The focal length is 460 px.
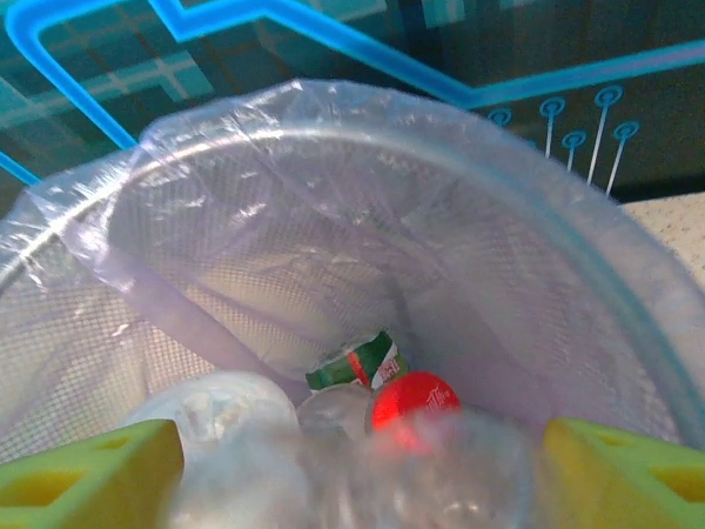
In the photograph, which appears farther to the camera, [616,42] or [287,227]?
[616,42]

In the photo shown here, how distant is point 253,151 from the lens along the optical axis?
174 mm

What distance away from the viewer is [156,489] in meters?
0.082

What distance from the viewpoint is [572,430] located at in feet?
0.267

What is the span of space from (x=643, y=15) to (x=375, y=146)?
0.225m

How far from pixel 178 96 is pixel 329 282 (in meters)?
0.185

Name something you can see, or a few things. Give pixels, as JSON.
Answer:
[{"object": "red cap", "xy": [414, 403]}]

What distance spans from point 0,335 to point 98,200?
2.59 inches

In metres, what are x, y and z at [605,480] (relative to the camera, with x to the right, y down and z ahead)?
(0.040, 0.034, 0.071)

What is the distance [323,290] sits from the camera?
26.3 centimetres

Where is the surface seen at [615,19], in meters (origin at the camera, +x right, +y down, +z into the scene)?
(0.155, -0.145, 0.270)

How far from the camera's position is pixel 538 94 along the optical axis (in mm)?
320

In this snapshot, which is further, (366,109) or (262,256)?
(262,256)

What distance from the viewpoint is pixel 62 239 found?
183 millimetres

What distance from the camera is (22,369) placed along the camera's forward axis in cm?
18.8

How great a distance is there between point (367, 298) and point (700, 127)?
0.961ft

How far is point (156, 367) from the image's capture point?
24.2 centimetres

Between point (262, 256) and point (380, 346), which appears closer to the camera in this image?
point (262, 256)
